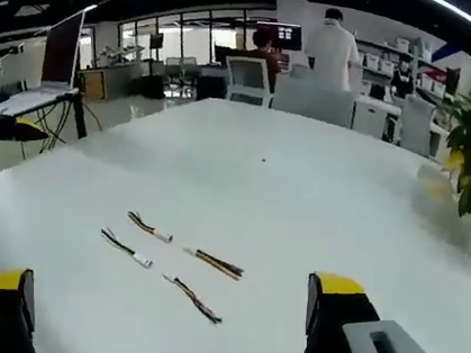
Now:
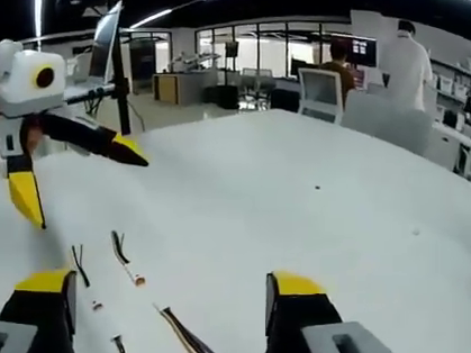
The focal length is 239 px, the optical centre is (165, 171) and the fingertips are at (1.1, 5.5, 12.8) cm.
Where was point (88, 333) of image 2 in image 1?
[152, 283]
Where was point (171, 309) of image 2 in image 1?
[200, 250]
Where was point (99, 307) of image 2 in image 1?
[151, 263]
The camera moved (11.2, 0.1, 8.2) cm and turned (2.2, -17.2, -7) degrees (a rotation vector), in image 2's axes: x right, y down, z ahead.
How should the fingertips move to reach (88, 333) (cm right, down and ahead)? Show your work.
Match in image 1: (152, 283)
Lens distortion: too large to triangulate
Depth by eye: about 16.5 cm
Right of the camera: about -6.8 cm
Down from the camera: about 14.2 cm
Offset = (right, down, depth) - fingertips = (-6.8, 14.2, 16.5) - (1.1, 5.5, 12.8) = (-7.9, 8.7, 3.7) cm
If I closed now, would that point be between the fingertips? no
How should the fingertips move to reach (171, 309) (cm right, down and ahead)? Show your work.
Match in image 1: (200, 250)
Lens distortion: noticeable, but triangulation still works here
With the camera's turn undone = (200, 250) rotated by (-2.2, 17.2, 7) degrees = (268, 277)
Shift in x = 268 - 171 = 97 px
Pixels from centre = 268 - 165 = 103 px
Depth = (focal length * move right - pixels from centre * move ahead) / shift = (239 * 11.2 - 103 * 8.2) / 97 = (2676.8 - 844.6) / 97 = 1832.2 / 97 = 18.9 cm
Right of the camera: about 0.5 cm
Down from the camera: about 12.4 cm
Offset = (right, down, depth) - fingertips = (0.5, 12.4, 18.9) - (1.1, 5.5, 12.8) = (-0.6, 6.9, 6.1) cm
If I closed now, would that point be between the fingertips? no
